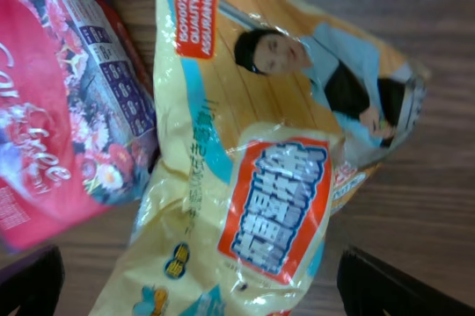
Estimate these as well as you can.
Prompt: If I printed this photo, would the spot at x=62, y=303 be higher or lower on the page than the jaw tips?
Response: lower

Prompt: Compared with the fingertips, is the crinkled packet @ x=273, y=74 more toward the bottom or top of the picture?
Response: top

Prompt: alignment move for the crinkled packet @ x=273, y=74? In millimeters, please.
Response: right: 29 mm, up: 55 mm

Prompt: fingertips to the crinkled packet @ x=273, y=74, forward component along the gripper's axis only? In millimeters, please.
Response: around 42 mm

